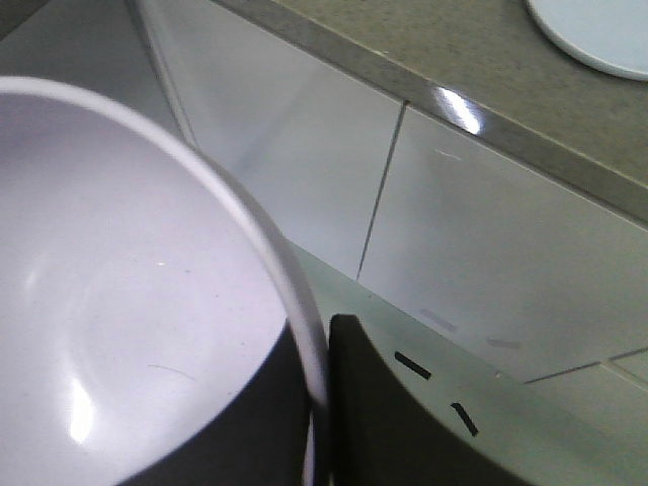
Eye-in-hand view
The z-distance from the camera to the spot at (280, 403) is 8 centimetres.
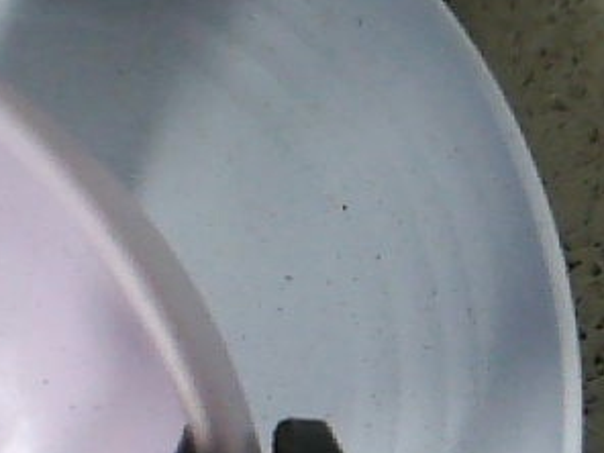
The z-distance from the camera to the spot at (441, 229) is 18 centimetres.
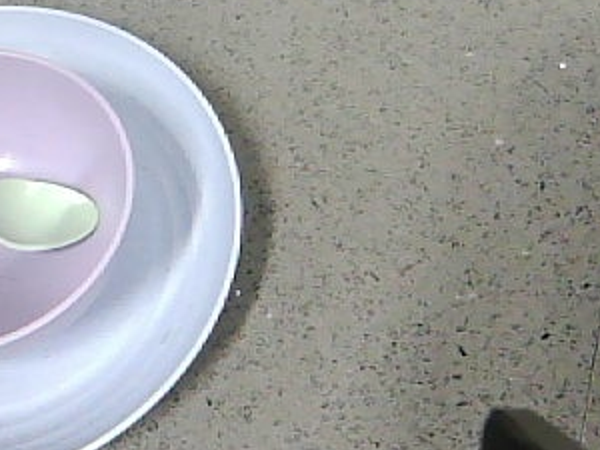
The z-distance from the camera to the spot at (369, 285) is 41 centimetres.
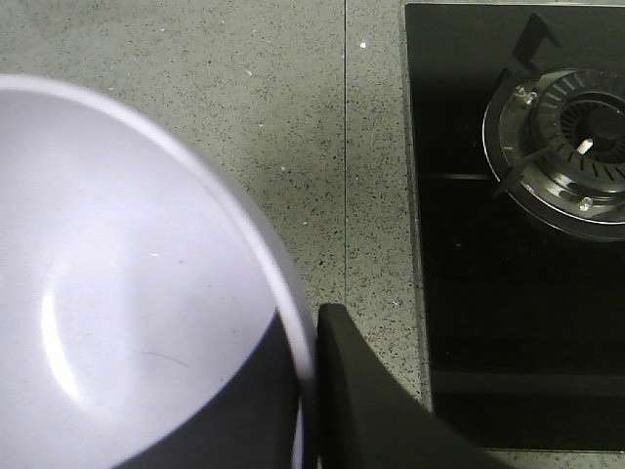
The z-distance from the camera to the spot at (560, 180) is 39 centimetres.
